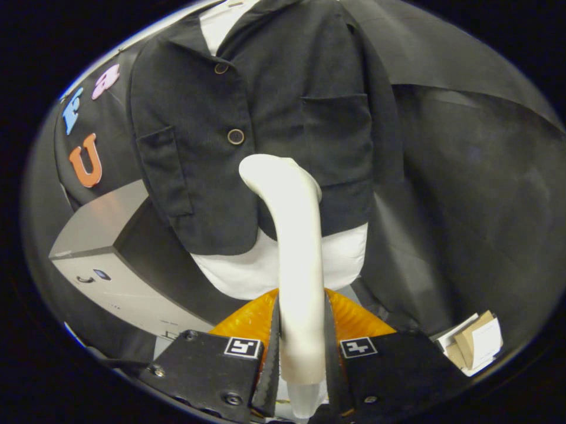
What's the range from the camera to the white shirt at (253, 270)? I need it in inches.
12.6 inches
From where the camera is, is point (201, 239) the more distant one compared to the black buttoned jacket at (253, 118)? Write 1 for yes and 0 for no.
1
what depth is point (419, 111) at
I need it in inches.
13.1 inches
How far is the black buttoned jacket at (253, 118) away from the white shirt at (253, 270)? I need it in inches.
10.8 inches
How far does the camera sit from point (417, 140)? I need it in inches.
15.5 inches
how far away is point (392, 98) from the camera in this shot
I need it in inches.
6.8 inches
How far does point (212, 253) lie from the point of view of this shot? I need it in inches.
11.7 inches
